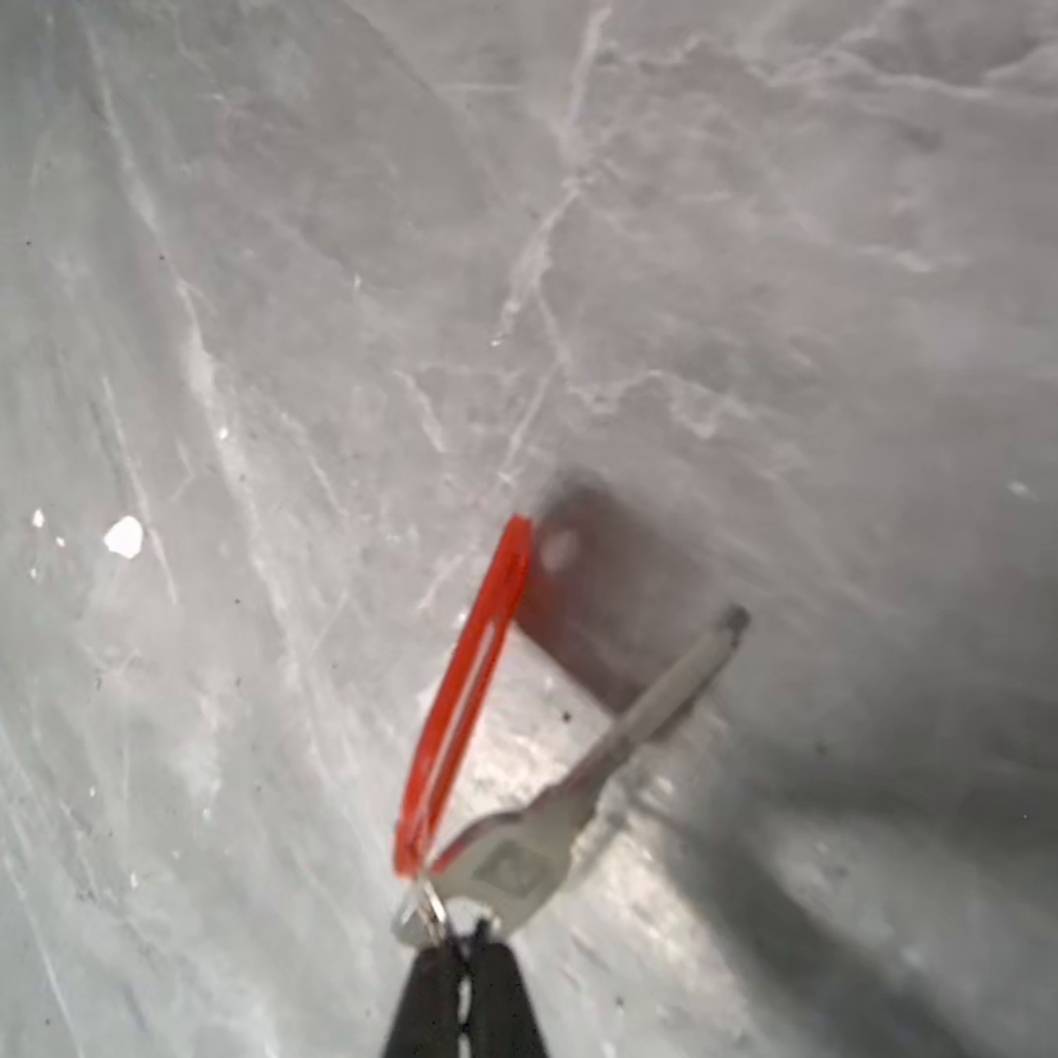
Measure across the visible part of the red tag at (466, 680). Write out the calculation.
Real size ≈ 5.8 cm
Endpoints: (396, 874), (526, 515)
Apparent size = √((526 - 396)² + (874 - 515)²) = 382 px
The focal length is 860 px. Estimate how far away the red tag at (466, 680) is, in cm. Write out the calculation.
Distance = focal length · real size / apparent size = 860 · 5.8 / 382 = 13.1 cm
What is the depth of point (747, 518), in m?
0.110
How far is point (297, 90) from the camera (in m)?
0.159
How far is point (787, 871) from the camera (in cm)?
10.6
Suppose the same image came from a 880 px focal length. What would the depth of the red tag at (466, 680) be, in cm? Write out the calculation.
Distance = focal length · real size / apparent size = 880 · 5.8 / 382 = 13.4 cm
